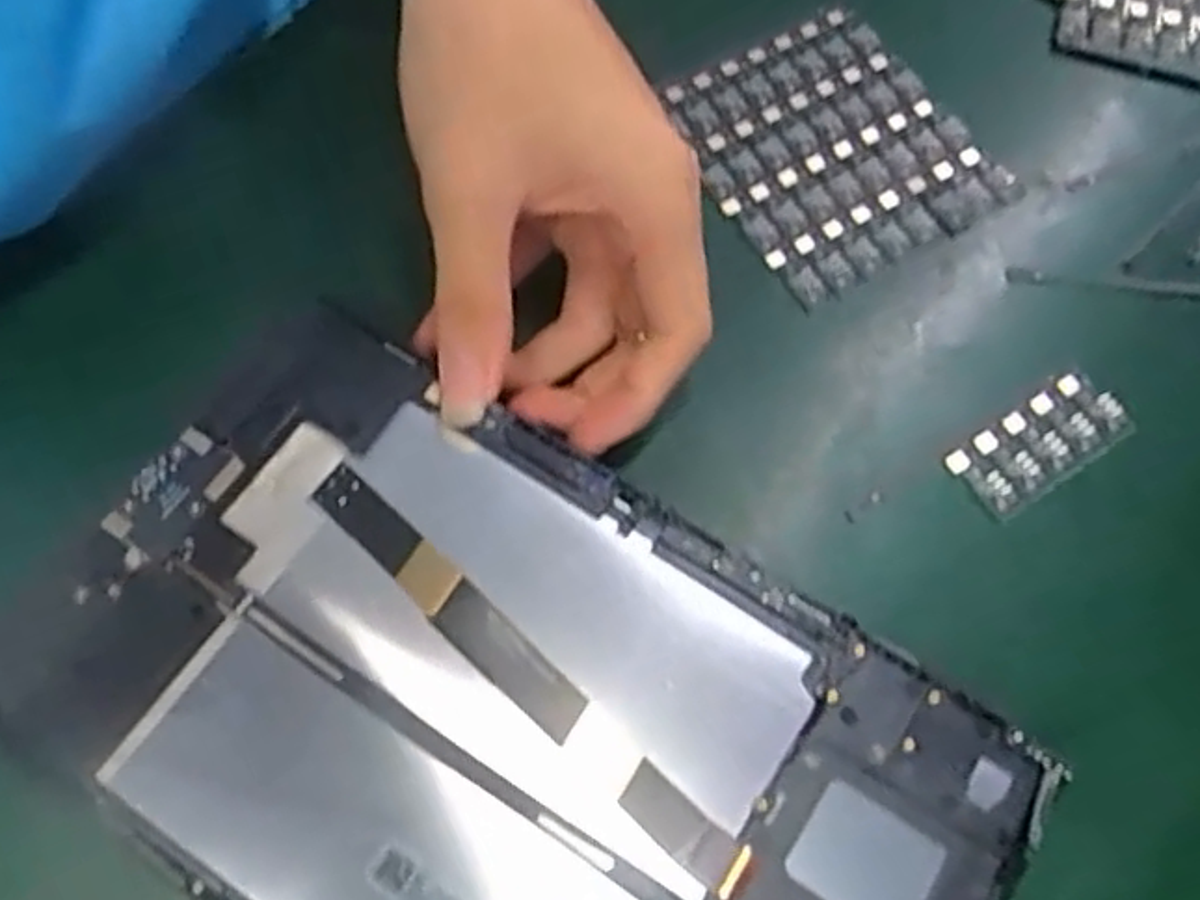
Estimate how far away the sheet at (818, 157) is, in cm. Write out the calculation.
Opposite edges: (659, 88), (1022, 189)
Real size ≈ 13.5 cm
Size in pixels = √((1022 - 659)² + (189 - 88)²) = 377 px
Focal length ≈ 1070 px
Distance = focal length × real size / size in pixels = 1070 × 13.5 / 377 = 38.3 cm
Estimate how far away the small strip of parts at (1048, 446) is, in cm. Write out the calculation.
Opposite edges: (970, 495), (1113, 395)
Real size ≈ 5.4 cm
Size in pixels = √((1113 - 970)² + (495 - 395)²) = 174 px
Distance = focal length × real size / size in pixels = 1070 × 5.4 / 174 = 33.2 cm
